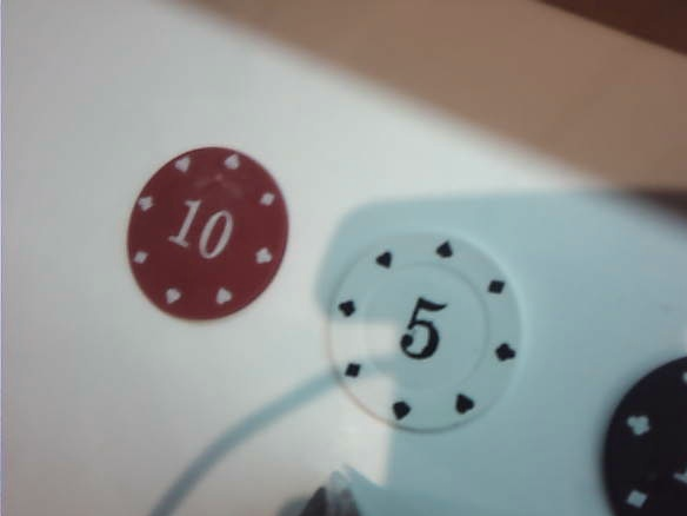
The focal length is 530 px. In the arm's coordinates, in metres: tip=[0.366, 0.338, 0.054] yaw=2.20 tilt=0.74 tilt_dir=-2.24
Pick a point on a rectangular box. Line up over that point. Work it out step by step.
Rectangular box: pixel (565, 96)
Going straight down, the gripper lands at: (353, 476)
Gap right in the picture ≈ 0.043 m
Gap up in the picture ≈ 0.075 m
Picture right, in the arm's axes = (cos(yaw), sin(yaw)) = (cos(2.20), sin(2.20)) = (-0.589, 0.808)
Picture up, in the arm's axes = (-sin(yaw), cos(yaw)) = (-0.808, -0.589)
Move = gap right × picture right + gap up × picture up = 0.043 × (-0.589, 0.808) + 0.075 × (-0.808, -0.589) = (-0.086, -0.009) m
Goal = tip + move = (0.366, 0.338) + (-0.086, -0.009) = (0.280, 0.329) m
Length of the move = √((-0.086)² + (-0.009)²) = 0.086 m
Lined up before moving (within 0.02 m)? 0.086 ≥ 0.02, so no
